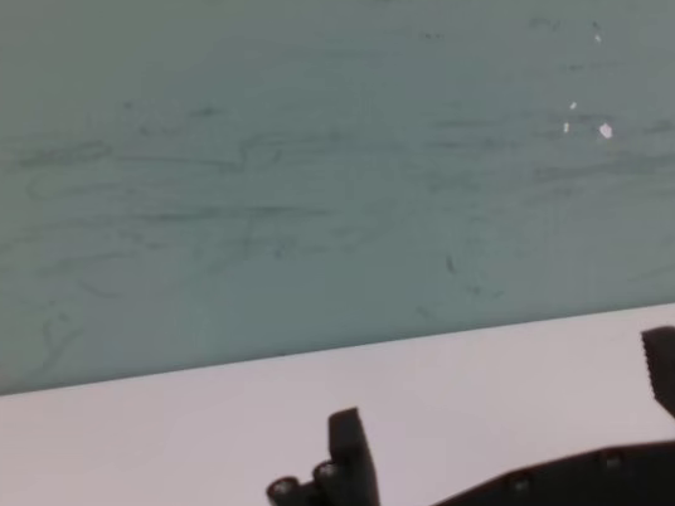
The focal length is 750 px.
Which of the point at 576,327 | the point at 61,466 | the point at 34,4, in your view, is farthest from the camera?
the point at 576,327

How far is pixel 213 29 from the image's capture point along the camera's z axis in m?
0.44

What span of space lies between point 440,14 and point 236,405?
0.26 m

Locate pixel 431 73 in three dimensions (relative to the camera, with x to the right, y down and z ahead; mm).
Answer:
(57, -110, 464)

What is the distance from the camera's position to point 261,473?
14.35 inches

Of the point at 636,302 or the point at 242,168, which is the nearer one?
the point at 242,168

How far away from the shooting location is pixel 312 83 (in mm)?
457

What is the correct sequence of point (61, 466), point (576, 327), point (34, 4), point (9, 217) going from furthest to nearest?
point (576, 327), point (9, 217), point (34, 4), point (61, 466)

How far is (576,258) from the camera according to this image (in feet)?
1.67

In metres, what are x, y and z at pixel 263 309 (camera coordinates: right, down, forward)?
(-0.048, 0.037, 0.492)

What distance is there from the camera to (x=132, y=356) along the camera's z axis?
1.607ft

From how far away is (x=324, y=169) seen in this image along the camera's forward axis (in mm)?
472

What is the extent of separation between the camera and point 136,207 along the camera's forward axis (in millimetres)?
463

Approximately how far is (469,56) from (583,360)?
19.6 centimetres

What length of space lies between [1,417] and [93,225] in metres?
0.12

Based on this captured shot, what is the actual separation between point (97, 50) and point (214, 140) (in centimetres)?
8.2

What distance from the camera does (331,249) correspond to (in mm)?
486

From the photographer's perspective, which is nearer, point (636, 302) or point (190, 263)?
point (190, 263)

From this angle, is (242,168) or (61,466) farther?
(242,168)

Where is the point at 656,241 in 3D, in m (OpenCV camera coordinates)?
(0.215, -0.008, 0.514)

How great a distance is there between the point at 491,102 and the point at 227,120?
0.16 meters

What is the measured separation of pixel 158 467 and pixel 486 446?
6.42 inches

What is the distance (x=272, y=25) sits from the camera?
445 millimetres
